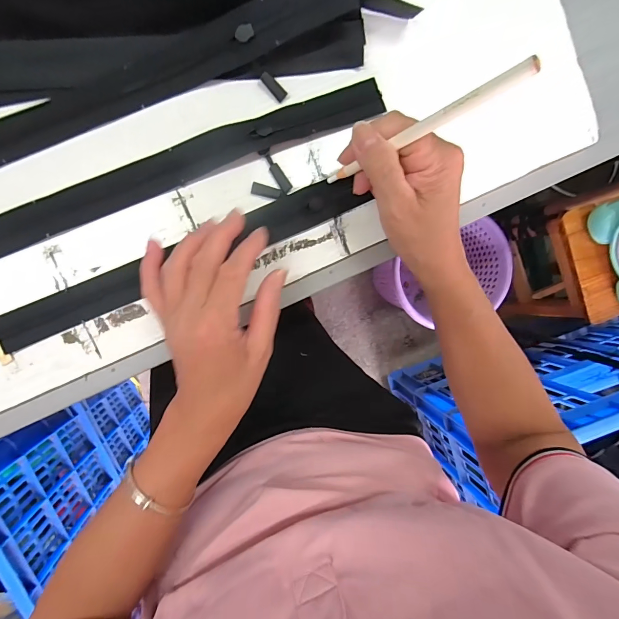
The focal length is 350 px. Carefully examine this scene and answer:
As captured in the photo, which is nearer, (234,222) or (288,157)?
(234,222)

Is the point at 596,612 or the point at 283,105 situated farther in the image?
the point at 283,105

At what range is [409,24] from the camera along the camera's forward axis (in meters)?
0.31

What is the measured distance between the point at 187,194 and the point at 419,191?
180mm

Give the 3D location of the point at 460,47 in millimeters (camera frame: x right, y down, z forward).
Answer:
(125, -220, 312)

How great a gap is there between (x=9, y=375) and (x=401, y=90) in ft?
1.32

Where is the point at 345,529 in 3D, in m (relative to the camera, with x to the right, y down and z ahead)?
(0.025, 0.159, 0.249)

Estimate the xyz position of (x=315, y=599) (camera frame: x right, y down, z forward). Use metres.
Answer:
(0.003, 0.178, 0.209)

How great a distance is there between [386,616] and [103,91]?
1.320 ft

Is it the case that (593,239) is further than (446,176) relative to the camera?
Yes

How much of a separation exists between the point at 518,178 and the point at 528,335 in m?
0.62

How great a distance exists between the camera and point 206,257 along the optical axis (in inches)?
9.41

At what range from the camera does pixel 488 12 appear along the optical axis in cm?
31.4

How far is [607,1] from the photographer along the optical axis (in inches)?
15.02

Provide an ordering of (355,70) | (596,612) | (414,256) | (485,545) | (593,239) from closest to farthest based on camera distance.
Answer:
1. (596,612)
2. (485,545)
3. (414,256)
4. (355,70)
5. (593,239)

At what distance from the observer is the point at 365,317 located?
1076 mm

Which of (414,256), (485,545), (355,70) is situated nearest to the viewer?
(485,545)

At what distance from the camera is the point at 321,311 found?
1.05m

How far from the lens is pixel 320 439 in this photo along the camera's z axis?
374mm

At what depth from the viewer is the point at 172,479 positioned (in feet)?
0.84

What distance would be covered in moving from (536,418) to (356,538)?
19.8cm

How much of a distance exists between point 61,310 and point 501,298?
2.805ft

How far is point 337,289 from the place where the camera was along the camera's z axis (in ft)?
3.43
